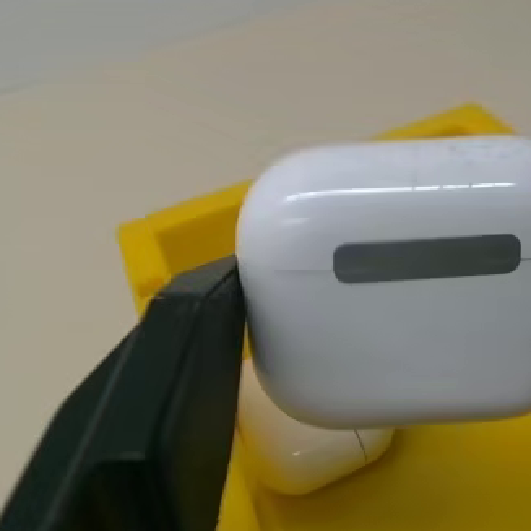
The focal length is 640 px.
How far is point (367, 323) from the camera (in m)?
0.089
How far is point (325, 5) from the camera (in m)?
0.504
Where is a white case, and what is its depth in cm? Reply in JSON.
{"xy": [419, 271], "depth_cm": 8.8}
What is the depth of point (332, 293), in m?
0.088
